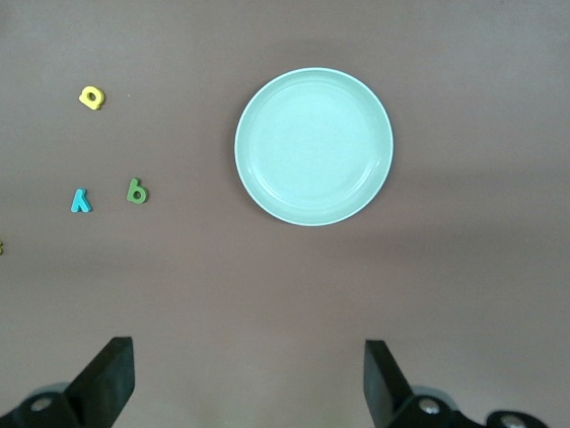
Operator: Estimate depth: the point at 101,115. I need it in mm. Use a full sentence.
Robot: From the lens, the point at 101,115 is about 497 mm away.
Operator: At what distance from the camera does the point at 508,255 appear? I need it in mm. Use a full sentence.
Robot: In this image, the depth of the point at 508,255 is roughly 566 mm.
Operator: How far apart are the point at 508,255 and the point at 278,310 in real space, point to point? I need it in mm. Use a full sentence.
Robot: Measured point to point, the point at 508,255 and the point at 278,310 are 342 mm apart.
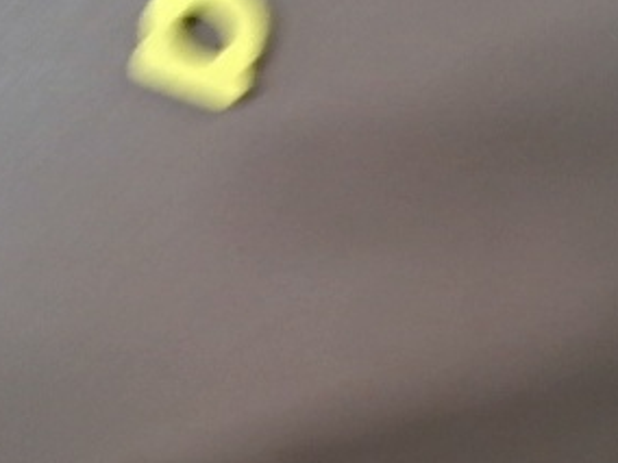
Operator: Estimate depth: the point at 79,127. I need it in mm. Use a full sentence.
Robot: From the lens, the point at 79,127 is about 197 mm away.
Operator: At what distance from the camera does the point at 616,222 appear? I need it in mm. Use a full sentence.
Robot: In this image, the depth of the point at 616,222 is roughly 194 mm.
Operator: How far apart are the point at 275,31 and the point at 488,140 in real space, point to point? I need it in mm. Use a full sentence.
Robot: Measured point to point, the point at 275,31 and the point at 488,140 are 54 mm apart.
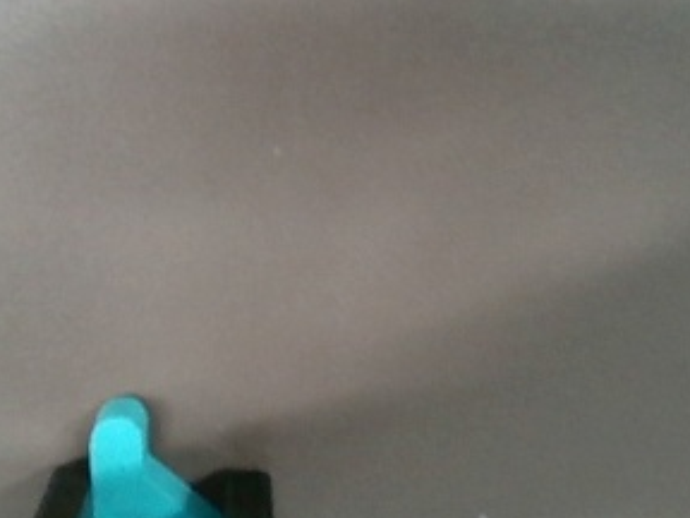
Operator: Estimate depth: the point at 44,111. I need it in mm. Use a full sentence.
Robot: From the lens, the point at 44,111 is about 139 mm away.
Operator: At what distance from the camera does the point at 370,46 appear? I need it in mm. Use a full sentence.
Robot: In this image, the depth of the point at 370,46 is roughly 140 mm.
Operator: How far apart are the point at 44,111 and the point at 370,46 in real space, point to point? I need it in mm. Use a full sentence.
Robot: Measured point to point, the point at 44,111 and the point at 370,46 are 51 mm apart.
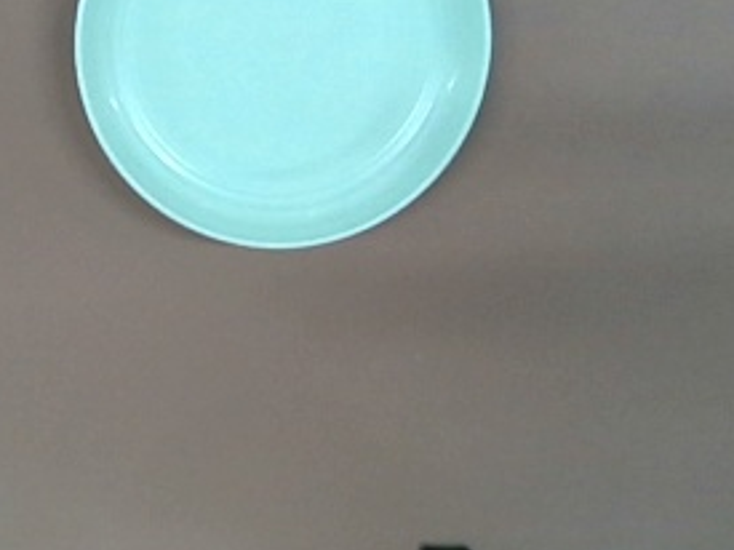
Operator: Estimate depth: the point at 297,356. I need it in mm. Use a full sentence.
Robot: From the lens, the point at 297,356 is about 571 mm away.
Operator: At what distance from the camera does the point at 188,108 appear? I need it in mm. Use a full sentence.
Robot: In this image, the depth of the point at 188,108 is roughly 508 mm.
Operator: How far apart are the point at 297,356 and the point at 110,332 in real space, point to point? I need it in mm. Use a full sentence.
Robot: Measured point to point, the point at 297,356 and the point at 110,332 are 102 mm apart.
